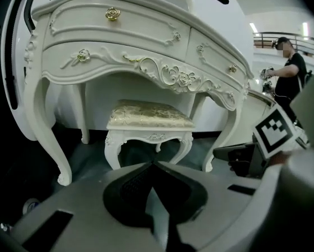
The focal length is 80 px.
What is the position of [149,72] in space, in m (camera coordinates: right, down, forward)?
(-0.017, -0.124, 0.177)

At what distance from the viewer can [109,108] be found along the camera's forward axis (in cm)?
58.5

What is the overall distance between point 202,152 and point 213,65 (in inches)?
34.22

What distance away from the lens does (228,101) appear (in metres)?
0.295

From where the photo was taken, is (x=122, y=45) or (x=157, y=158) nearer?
(x=122, y=45)

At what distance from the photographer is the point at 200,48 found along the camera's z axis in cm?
18.0

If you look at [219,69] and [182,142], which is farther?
[182,142]

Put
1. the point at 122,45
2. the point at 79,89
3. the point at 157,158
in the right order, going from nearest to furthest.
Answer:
the point at 122,45, the point at 79,89, the point at 157,158

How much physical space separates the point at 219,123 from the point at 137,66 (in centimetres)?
130.8

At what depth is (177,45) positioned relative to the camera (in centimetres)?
16.4

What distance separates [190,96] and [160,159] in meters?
0.623

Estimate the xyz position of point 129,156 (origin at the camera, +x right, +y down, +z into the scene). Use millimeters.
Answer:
(-210, 240, 620)

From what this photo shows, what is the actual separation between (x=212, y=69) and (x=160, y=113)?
0.242 meters

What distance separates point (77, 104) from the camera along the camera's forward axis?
406 mm

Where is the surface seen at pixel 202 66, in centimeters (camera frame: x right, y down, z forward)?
(14.1, -17.6, 21.2)

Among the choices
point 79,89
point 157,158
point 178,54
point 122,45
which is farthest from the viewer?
point 157,158

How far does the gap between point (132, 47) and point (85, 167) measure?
690 millimetres

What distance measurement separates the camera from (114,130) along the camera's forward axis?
249 mm

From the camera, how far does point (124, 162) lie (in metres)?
0.573

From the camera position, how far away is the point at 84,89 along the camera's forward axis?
40.6cm

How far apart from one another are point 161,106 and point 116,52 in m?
0.292

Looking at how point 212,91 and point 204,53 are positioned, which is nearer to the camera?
point 204,53

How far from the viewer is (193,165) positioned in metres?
0.692
